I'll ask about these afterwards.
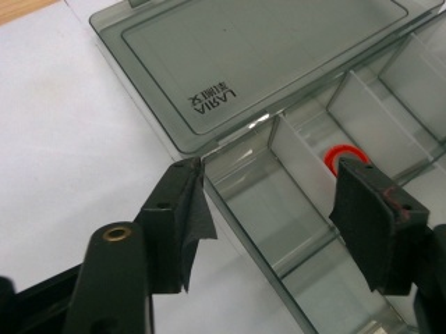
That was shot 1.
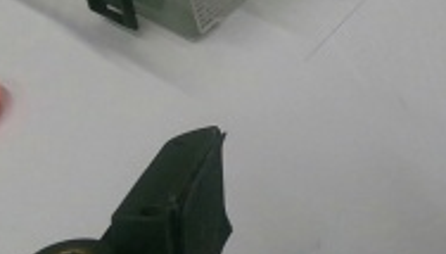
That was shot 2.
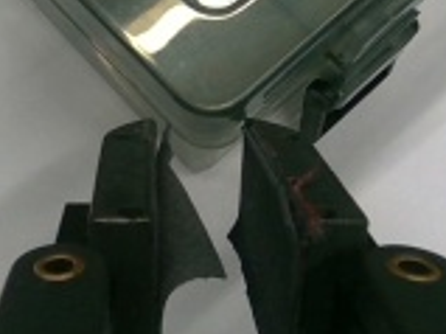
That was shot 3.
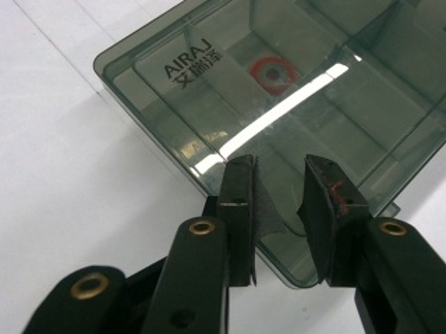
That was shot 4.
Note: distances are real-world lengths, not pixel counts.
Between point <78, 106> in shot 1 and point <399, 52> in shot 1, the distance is 8.1 inches.
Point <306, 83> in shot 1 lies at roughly 8.1 inches from the camera.
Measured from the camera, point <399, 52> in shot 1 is 7.1 inches away.
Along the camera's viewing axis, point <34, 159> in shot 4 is 6.8 inches out.
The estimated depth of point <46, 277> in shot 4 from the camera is 5.6 inches.
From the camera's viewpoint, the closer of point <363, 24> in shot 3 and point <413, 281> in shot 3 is point <413, 281> in shot 3.
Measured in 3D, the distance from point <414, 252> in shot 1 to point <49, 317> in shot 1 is 3.2 inches.
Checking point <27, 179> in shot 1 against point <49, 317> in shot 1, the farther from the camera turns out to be point <27, 179> in shot 1.
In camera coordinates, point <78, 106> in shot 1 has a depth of 7.9 inches.
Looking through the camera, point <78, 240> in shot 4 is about 6.1 inches away.
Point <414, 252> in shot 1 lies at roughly 2.8 inches from the camera.
